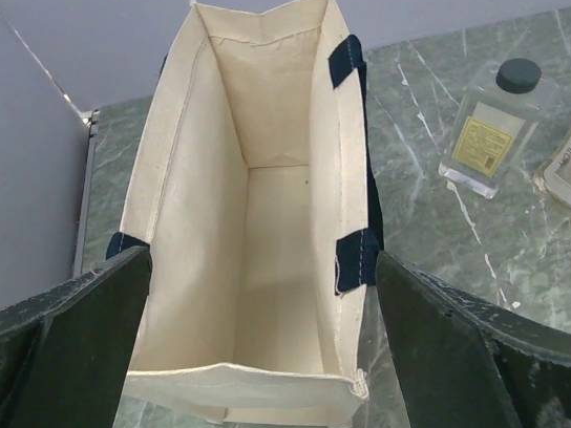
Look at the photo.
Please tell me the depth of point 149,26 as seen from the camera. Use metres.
0.585 m.
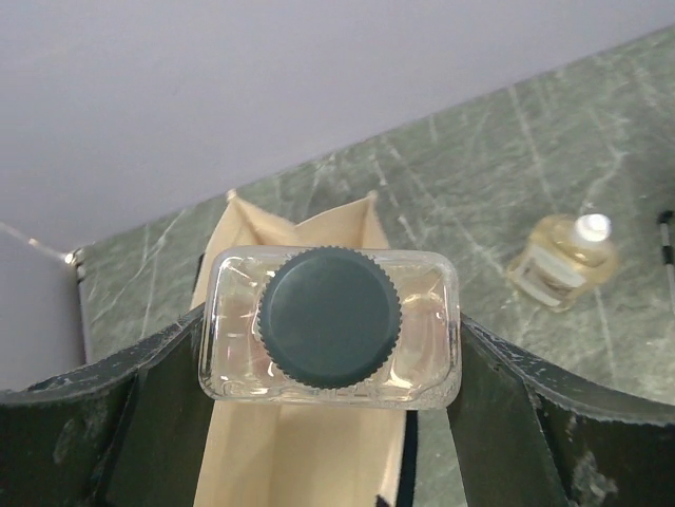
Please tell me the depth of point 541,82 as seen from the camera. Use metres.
0.701 m.
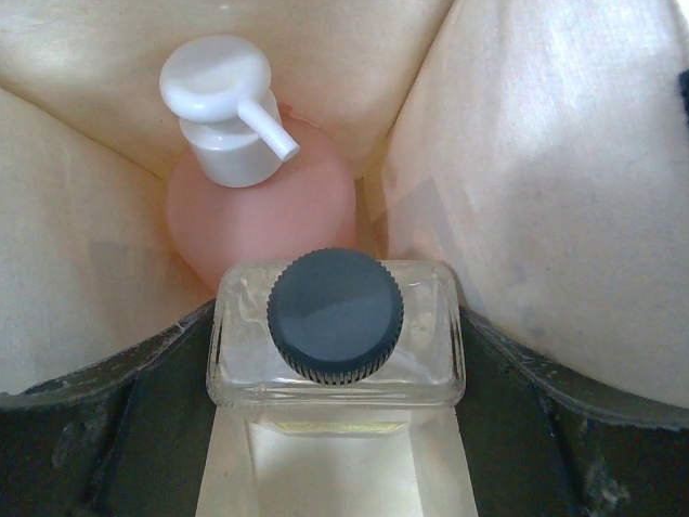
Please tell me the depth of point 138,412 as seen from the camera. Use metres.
0.080 m.
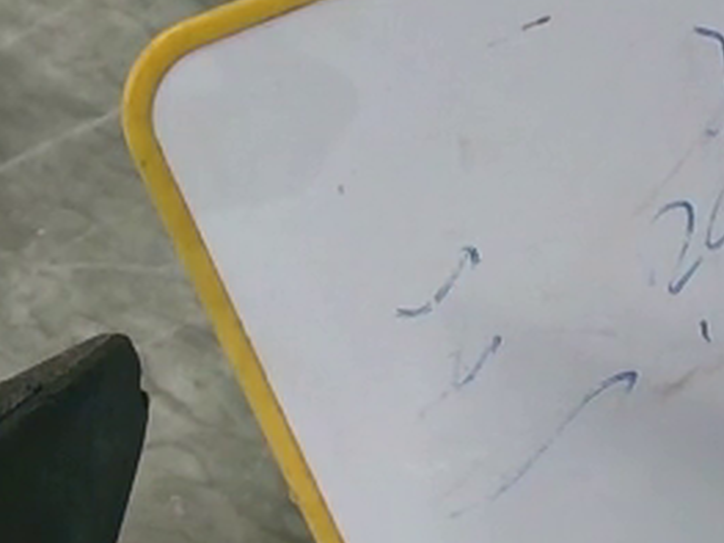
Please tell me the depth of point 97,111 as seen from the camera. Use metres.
0.375 m.
